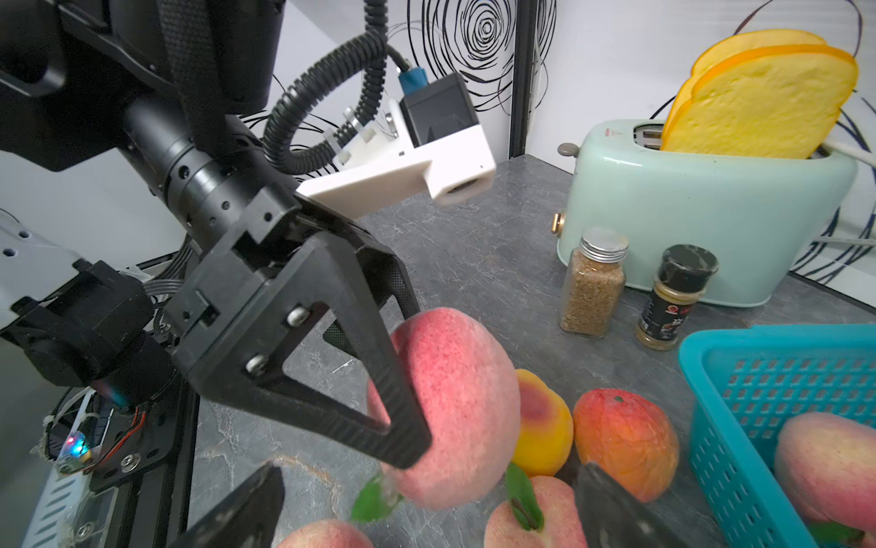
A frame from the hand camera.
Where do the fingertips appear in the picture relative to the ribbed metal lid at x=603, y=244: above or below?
The fingertips appear below the ribbed metal lid at x=603, y=244 in the picture.
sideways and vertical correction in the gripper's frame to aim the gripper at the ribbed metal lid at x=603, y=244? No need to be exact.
It's 0.17 metres to the right and 0.02 metres down.
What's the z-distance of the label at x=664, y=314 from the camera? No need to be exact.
Close to 0.31 metres.
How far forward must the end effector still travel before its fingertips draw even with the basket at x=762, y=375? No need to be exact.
0.11 metres along the approach axis.
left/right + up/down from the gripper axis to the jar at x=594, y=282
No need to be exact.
In the end effector's frame, pointing the fingers straight at the jar at x=594, y=282 calls for a shift of 0.16 metres to the right and 0.06 metres down.
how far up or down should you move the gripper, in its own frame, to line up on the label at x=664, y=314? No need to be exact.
The up/down offset of the label at x=664, y=314 from the tool axis, in the gripper's own frame, is 0.08 metres down.
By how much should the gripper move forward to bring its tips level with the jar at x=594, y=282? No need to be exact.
Something like 0.21 metres.
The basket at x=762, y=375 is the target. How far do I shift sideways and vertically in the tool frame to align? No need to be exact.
The sideways and vertical offset from the gripper's axis to the basket at x=762, y=375 is 0.24 metres to the right and 0.08 metres down.
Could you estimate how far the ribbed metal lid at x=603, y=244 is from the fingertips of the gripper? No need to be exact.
0.27 metres from the fingertips.
